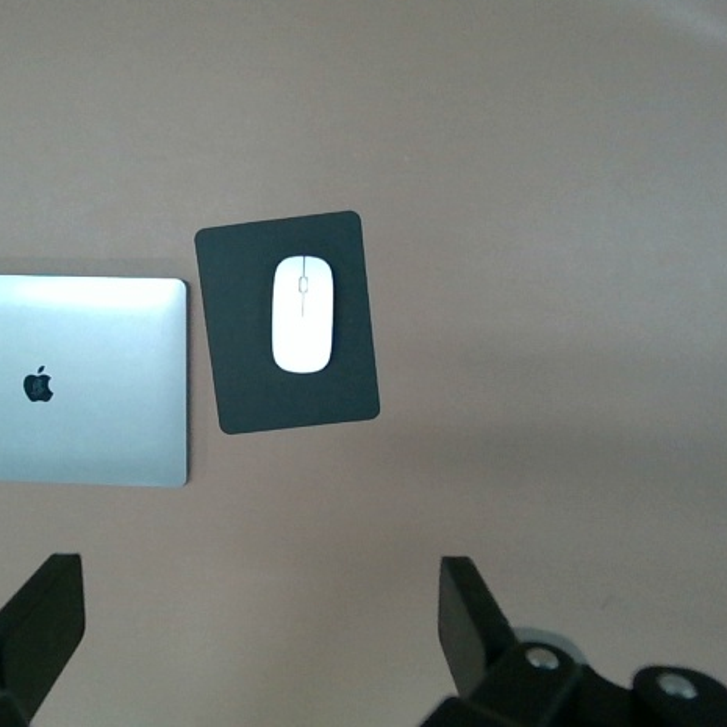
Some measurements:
from the fingertips, is the mouse under 60 cm away Yes.
